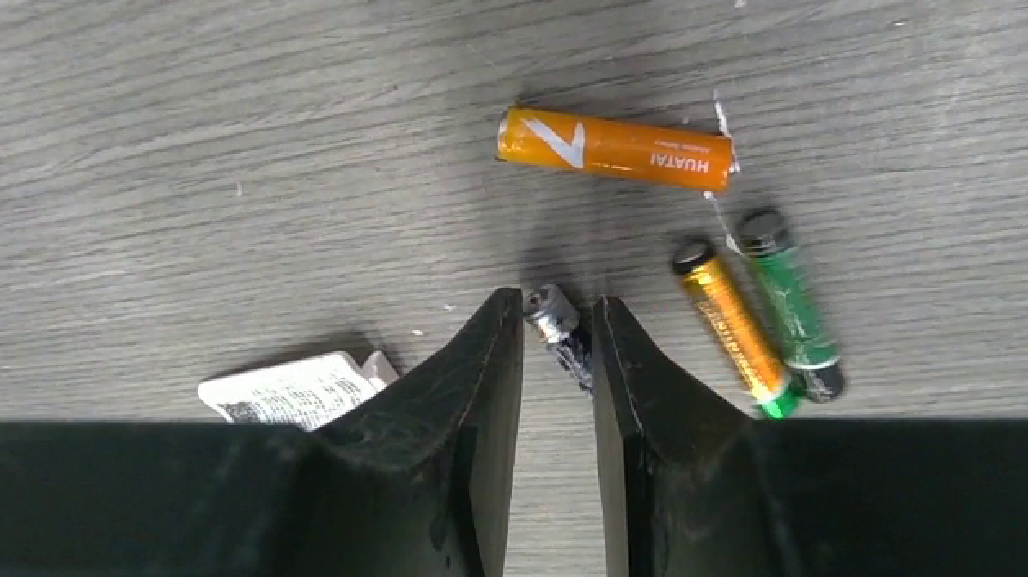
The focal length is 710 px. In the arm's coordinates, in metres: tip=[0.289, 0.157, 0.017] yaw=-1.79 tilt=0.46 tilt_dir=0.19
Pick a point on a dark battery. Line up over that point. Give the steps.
Dark battery: at (548, 313)
Spot straight below the gripper: (557, 302)
Error right in the picture ~ -0.002 m
Error up in the picture ~ -0.003 m
Picture right, in the arm's axes = (cos(yaw), sin(yaw)) = (cos(-1.79), sin(-1.79)) = (-0.217, -0.976)
Picture up, in the arm's axes = (-sin(yaw), cos(yaw)) = (0.976, -0.217)
Move = error right * picture right + error up * picture up = -0.002 * (-0.217, -0.976) + (-0.003) * (0.976, -0.217) = (-0.002, 0.003) m
New position = tip + move = (0.289, 0.157) + (-0.002, 0.003) = (0.287, 0.160) m
Distance to move = sqrt((-0.002)**2 + 0.003**2) = 0.004 m
Already lined up (within 0.02 m)? 0.004 < 0.02, so yes
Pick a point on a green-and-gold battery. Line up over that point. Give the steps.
Green-and-gold battery: at (808, 348)
Spot straight below the gripper: (557, 302)
Error right in the picture ~ 0.053 m
Error up in the picture ~ -0.008 m
Picture right, in the arm's axes = (cos(yaw), sin(yaw)) = (cos(-1.79), sin(-1.79)) = (-0.217, -0.976)
Picture up, in the arm's axes = (-sin(yaw), cos(yaw)) = (0.976, -0.217)
Move = error right * picture right + error up * picture up = 0.053 * (-0.217, -0.976) + (-0.008) * (0.976, -0.217) = (-0.019, -0.050) m
New position = tip + move = (0.289, 0.157) + (-0.019, -0.050) = (0.270, 0.107) m
Distance to move = sqrt((-0.019)**2 + (-0.050)**2) = 0.053 m
Already lined up (within 0.02 m)? 0.053 >= 0.02, so no
